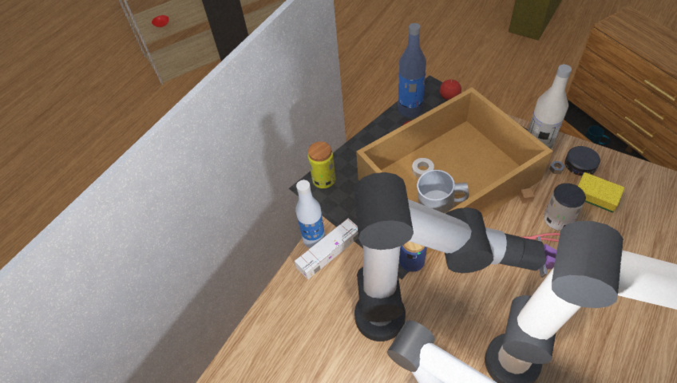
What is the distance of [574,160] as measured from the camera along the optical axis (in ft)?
4.65

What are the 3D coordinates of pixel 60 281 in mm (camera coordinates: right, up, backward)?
(-588, -190, -1108)

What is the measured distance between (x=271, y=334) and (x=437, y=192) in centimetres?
55.8

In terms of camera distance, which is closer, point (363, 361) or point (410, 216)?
point (410, 216)

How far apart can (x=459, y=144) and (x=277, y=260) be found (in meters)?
0.87

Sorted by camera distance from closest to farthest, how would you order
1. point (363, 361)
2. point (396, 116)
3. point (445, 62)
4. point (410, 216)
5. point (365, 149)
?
point (410, 216) < point (363, 361) < point (365, 149) < point (396, 116) < point (445, 62)

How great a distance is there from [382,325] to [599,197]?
65.6 cm

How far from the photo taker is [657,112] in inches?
80.29

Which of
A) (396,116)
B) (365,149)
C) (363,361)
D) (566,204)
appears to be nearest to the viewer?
(363,361)

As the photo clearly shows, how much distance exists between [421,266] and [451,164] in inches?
13.74

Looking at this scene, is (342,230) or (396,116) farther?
(396,116)

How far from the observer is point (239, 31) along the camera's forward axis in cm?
264.9

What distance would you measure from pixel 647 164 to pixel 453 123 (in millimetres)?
534

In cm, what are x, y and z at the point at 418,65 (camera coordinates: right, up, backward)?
(22.2, 35.0, -144.9)

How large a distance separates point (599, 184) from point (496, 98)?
52.18 inches

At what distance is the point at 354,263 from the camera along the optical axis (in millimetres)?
1317

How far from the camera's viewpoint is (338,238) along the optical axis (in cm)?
131.8

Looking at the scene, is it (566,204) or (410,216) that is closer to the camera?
(410,216)

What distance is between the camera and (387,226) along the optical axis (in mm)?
823

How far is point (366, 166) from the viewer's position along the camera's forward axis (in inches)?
54.02

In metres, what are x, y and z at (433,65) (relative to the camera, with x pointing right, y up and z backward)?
(0.508, 0.673, -2.790)

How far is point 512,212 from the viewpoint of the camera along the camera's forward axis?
4.508 feet

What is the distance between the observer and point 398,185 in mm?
863
